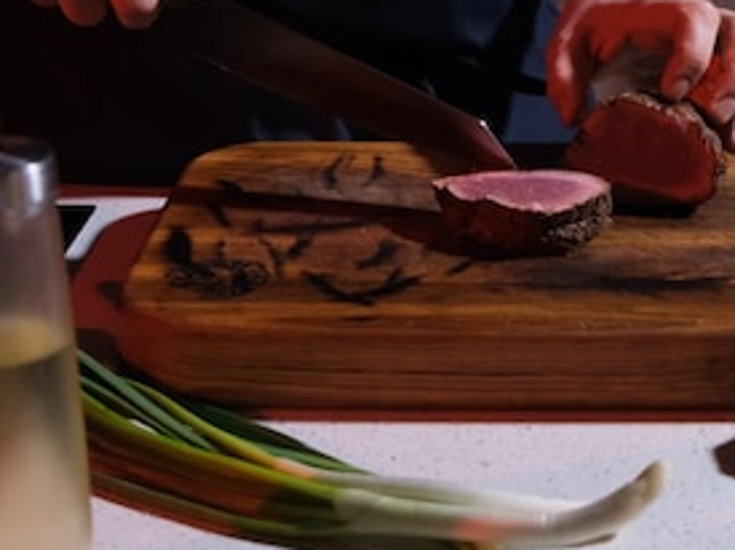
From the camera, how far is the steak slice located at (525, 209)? 105.8 cm
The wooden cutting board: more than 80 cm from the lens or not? yep
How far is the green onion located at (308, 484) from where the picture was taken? 88.0 cm
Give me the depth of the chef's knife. 116.5 cm
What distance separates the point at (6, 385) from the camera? 79.1 cm
